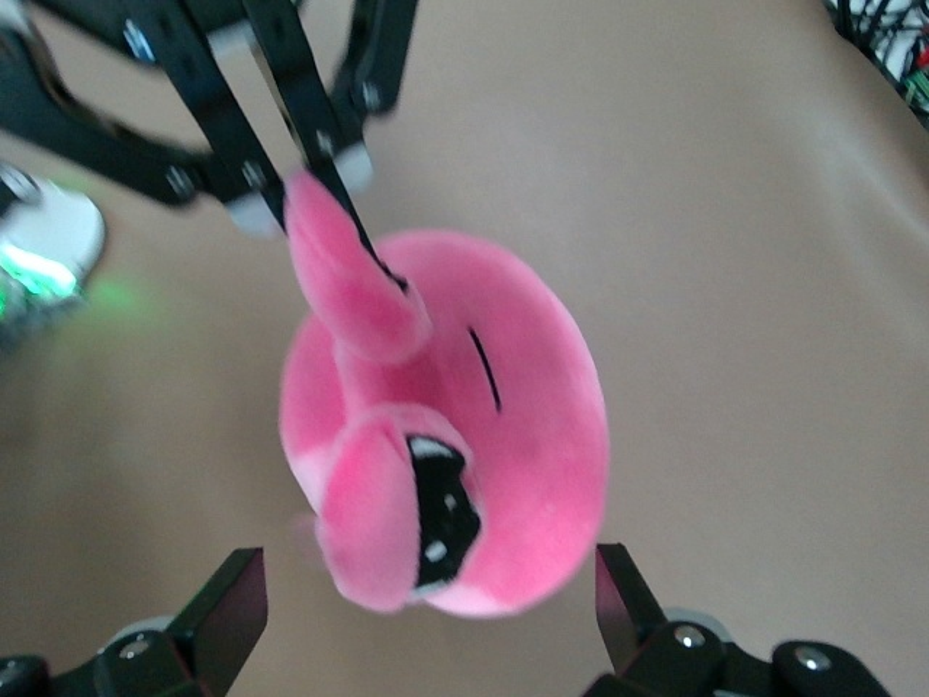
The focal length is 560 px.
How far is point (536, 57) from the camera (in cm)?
69.0
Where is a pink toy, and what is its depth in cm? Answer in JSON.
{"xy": [443, 417], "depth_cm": 19.7}
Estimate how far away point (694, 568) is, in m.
0.509
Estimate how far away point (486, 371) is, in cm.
21.5
